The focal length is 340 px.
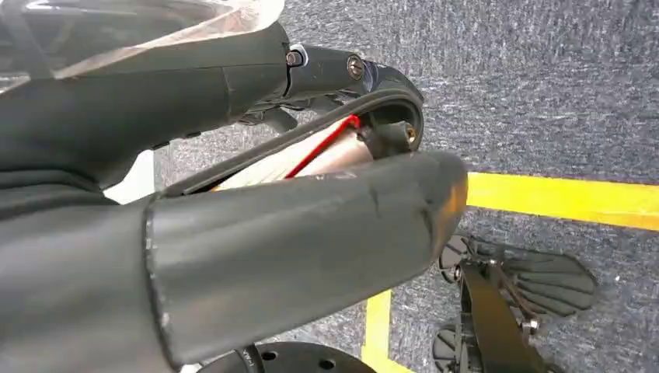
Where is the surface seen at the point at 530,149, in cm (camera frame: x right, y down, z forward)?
(31.0, -6.0, 51.7)

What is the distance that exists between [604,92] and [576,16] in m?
0.12

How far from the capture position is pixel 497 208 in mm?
555

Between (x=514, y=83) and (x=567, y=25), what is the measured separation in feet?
0.32

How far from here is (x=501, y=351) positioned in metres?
0.28

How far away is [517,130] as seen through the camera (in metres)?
0.53

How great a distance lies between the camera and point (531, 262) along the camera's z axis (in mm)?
520

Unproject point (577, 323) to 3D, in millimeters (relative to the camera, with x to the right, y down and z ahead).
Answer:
(365, 198, 490)

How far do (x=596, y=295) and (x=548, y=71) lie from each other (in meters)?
0.33

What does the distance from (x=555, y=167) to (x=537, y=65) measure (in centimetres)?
15.5

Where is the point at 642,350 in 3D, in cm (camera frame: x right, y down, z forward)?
(41.7, 21.6, 44.7)

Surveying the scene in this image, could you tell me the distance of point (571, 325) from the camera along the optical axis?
494mm

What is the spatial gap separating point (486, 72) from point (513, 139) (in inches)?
4.71

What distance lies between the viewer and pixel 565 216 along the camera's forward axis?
49.2cm

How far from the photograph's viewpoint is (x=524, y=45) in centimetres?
51.3

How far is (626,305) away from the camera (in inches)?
17.83

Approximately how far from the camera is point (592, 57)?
1.509 ft

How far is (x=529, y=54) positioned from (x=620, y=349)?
17.25 inches
